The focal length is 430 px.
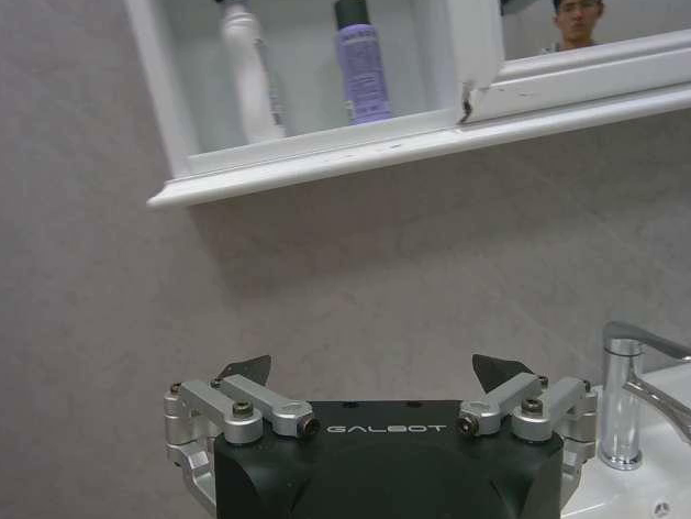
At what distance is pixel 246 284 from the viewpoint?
52.8 centimetres

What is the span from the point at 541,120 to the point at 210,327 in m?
0.43

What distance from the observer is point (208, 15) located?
46.5 cm

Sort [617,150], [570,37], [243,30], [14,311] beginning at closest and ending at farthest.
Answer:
1. [243,30]
2. [570,37]
3. [14,311]
4. [617,150]

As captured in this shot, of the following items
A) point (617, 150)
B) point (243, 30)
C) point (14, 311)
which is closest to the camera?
point (243, 30)

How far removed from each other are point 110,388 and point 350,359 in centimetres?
30.2

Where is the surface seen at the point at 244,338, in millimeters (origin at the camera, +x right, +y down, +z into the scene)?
(-126, 98, 541)

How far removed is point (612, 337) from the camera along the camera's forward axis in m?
0.51

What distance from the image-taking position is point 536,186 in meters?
0.55

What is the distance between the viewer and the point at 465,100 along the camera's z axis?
40.5 centimetres

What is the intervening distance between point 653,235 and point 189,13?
0.65 meters

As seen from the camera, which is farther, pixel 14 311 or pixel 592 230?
pixel 592 230

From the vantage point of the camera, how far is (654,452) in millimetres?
567

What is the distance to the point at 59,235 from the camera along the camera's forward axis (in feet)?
1.62

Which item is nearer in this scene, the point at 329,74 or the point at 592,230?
the point at 329,74

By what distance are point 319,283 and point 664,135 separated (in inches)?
19.38

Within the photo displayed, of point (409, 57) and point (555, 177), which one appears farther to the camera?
point (555, 177)

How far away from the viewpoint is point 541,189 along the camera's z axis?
1.813ft

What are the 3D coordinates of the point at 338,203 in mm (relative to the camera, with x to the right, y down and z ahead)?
(-8, -67, 523)

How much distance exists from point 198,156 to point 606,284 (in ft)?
1.80

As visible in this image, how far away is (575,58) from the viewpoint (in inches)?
16.16

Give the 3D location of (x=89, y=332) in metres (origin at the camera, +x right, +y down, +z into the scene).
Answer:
(-0.308, 0.088, 0.519)

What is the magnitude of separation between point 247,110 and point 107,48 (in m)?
0.19
